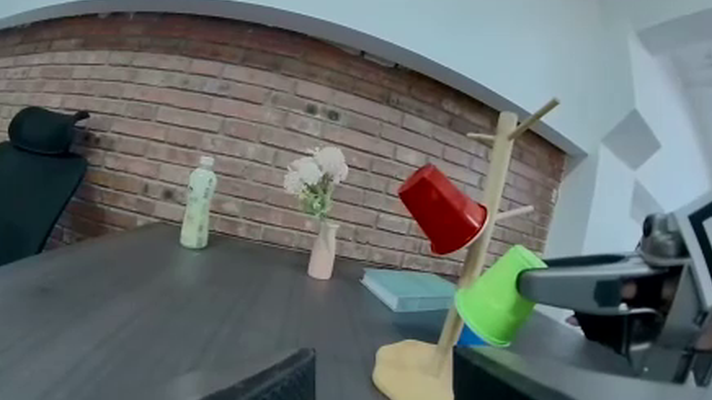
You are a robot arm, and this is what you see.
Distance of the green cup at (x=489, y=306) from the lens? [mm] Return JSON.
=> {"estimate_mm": 194}
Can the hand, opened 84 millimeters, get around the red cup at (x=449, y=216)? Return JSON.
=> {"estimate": true}
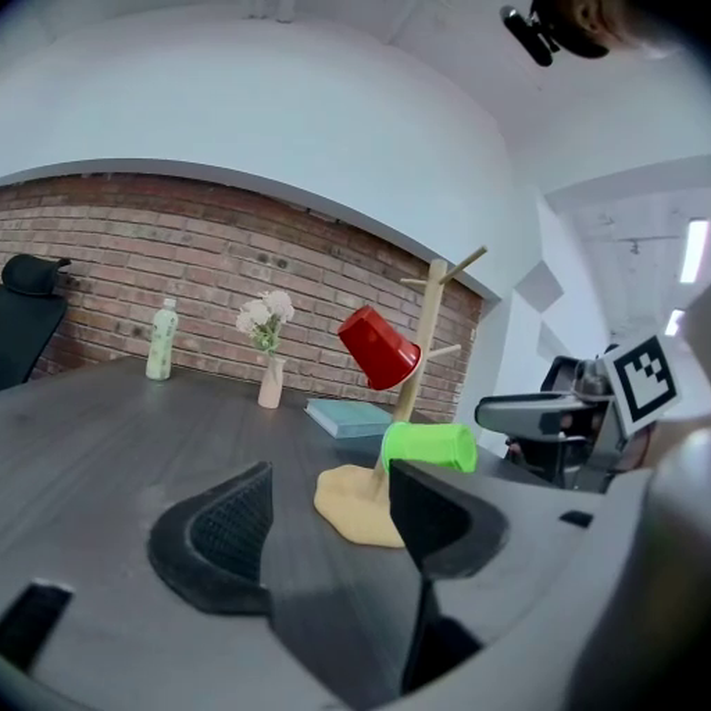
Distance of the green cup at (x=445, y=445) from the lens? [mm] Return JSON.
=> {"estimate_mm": 163}
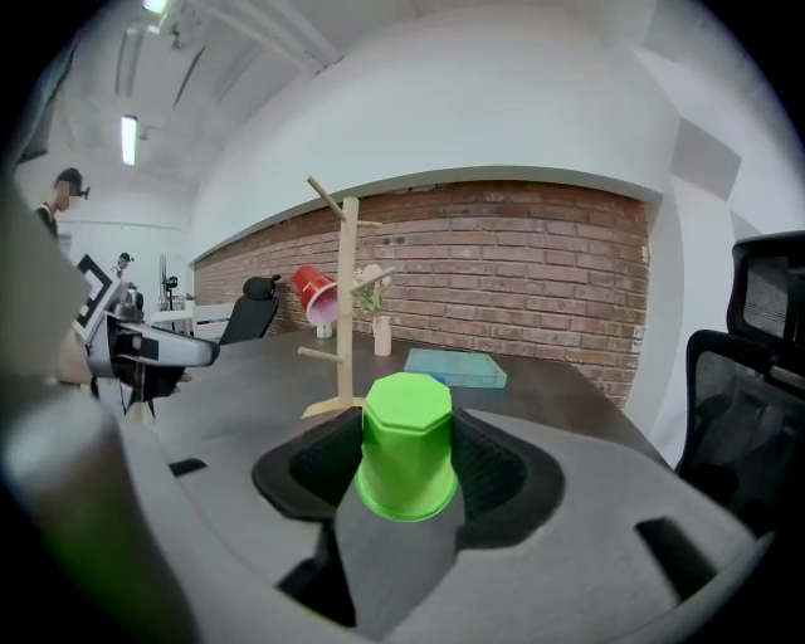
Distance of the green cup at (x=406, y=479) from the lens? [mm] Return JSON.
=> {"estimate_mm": 86}
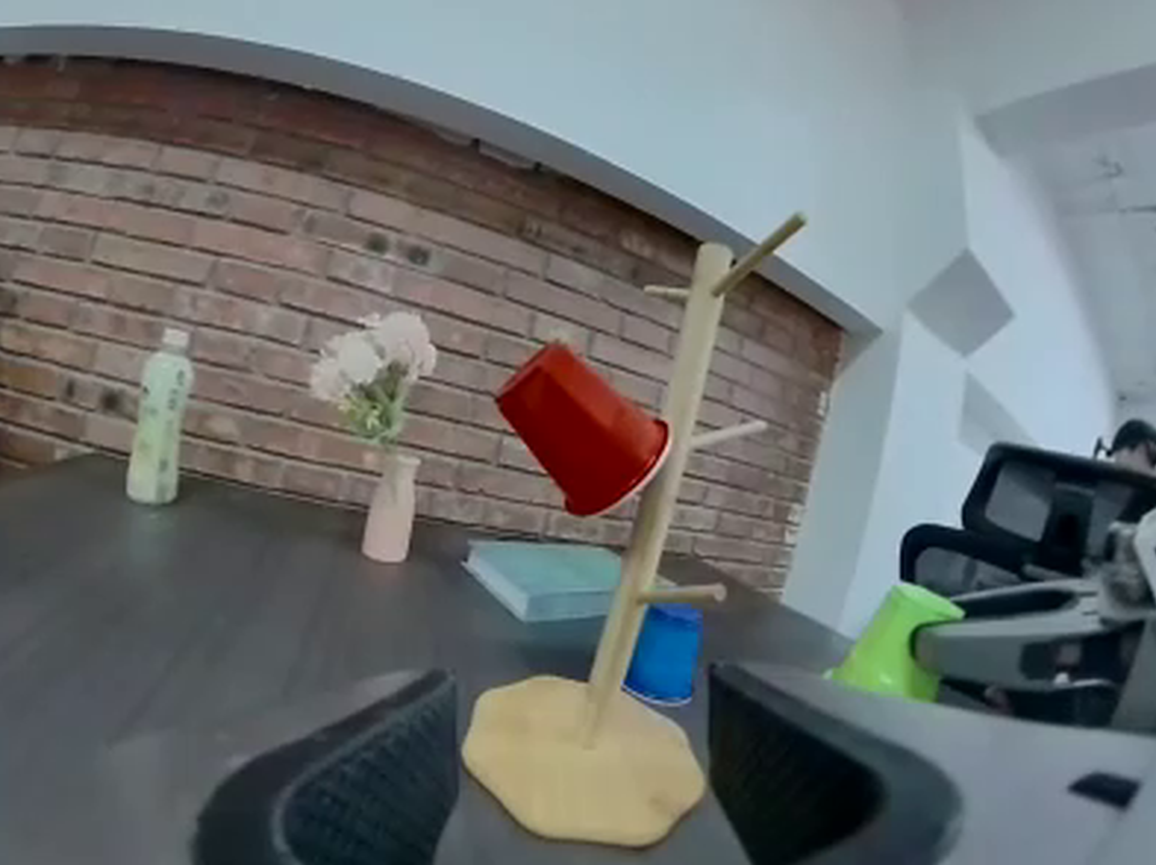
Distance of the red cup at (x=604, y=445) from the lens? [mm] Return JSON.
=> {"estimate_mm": 214}
